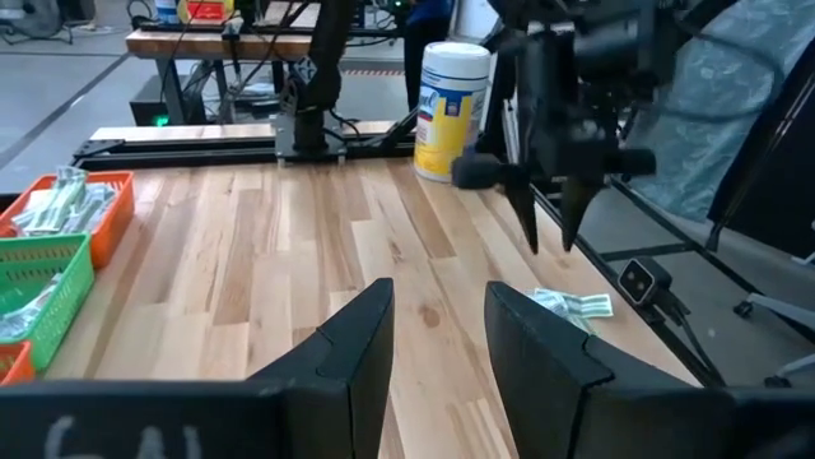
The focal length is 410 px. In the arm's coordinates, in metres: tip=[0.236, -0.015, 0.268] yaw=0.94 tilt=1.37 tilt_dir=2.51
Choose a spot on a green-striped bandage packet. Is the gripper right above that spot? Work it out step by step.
Green-striped bandage packet: at (576, 307)
Where the gripper would land: below the picture
Gap right in the picture ≈ 0.195 m
Gap up in the picture ≈ 0.294 m
Picture right, in the arm's axes = (cos(yaw), sin(yaw)) = (cos(0.94), sin(0.94)) = (0.590, 0.808)
Picture up, in the arm's axes = (-sin(yaw), cos(yaw)) = (-0.808, 0.590)
Move = gap right × picture right + gap up × picture up = 0.195 × (0.590, 0.808) + 0.294 × (-0.808, 0.590) = (-0.123, 0.331) m
Target = tip + move = (0.236, -0.015) + (-0.123, 0.331) = (0.113, 0.316) m
Distance to move = √((-0.123)² + 0.331²) = 0.353 m
Lined up (within 0.02 m)? 0.353 ≥ 0.02, so no
